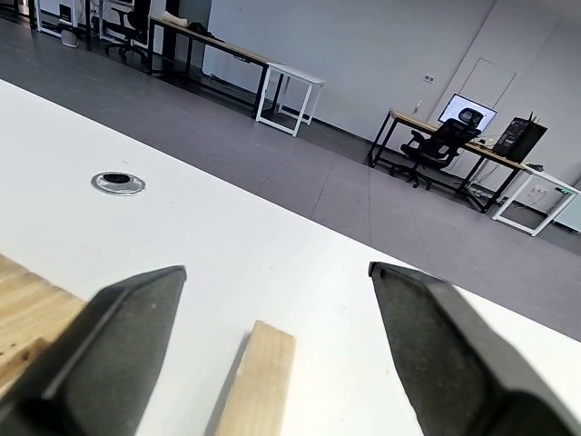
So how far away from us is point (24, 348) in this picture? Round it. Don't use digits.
six inches
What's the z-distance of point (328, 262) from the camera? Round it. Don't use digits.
fourteen inches
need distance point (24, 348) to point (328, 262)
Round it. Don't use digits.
eleven inches
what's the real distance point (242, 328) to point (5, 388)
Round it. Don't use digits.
six inches
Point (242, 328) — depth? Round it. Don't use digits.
nine inches
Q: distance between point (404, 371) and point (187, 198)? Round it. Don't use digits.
thirteen inches
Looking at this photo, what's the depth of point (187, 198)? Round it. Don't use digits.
fourteen inches
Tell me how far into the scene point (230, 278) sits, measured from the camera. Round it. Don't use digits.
eleven inches
